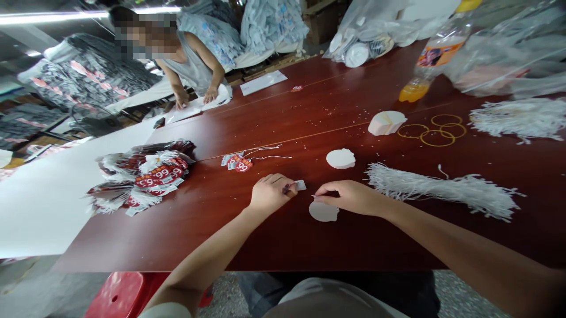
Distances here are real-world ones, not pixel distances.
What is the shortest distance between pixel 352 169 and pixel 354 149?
8.6 cm

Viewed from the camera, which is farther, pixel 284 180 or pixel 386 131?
pixel 386 131

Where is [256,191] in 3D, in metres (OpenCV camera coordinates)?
(-0.055, 0.095, 0.339)

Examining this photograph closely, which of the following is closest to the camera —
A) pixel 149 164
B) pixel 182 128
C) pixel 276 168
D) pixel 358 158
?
pixel 358 158

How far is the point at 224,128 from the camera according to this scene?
72.9 centimetres

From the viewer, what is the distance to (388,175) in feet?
1.090

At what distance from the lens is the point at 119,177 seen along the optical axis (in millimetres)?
589

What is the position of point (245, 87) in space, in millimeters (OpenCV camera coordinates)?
(-231, -687, 962)

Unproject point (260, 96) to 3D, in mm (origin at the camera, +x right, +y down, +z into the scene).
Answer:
(-111, -514, 816)

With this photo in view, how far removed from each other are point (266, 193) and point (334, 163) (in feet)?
0.703

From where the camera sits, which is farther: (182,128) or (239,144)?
(182,128)

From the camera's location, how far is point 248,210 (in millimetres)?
315

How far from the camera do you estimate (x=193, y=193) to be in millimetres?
524

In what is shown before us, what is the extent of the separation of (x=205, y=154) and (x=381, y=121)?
68.2 centimetres

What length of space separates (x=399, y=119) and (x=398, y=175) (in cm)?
19.5

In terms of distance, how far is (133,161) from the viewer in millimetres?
607

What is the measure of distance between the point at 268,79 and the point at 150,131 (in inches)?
42.27

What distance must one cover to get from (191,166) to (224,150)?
186 mm

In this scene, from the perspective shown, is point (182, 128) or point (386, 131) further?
point (182, 128)

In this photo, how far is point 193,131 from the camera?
851 millimetres

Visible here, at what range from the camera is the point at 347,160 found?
374mm

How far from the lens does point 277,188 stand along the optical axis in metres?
0.309

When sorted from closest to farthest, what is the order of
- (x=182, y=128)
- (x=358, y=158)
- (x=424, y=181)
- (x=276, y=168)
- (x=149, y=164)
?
(x=424, y=181) < (x=358, y=158) < (x=276, y=168) < (x=149, y=164) < (x=182, y=128)
